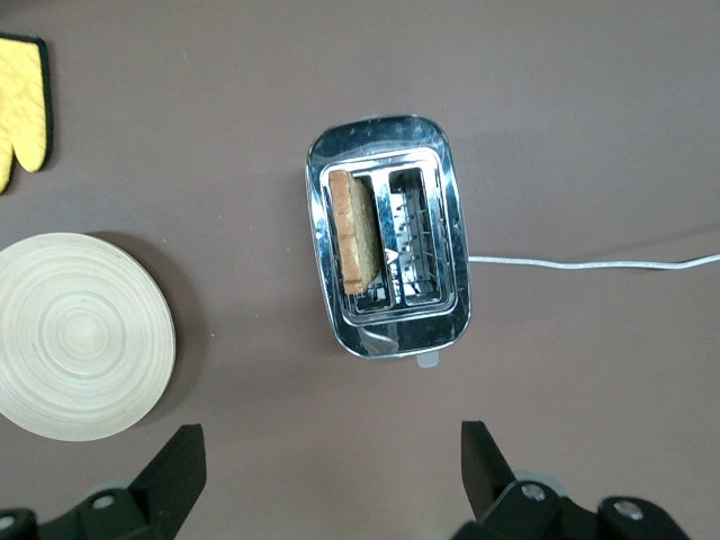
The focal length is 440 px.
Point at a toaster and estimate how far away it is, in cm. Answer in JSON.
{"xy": [388, 236], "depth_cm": 45.0}
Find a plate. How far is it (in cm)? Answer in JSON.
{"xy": [80, 334], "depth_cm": 63.2}
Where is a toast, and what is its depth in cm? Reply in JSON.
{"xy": [352, 232], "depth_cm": 35.7}
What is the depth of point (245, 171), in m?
0.619
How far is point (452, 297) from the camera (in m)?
0.454
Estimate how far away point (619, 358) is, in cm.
63.3
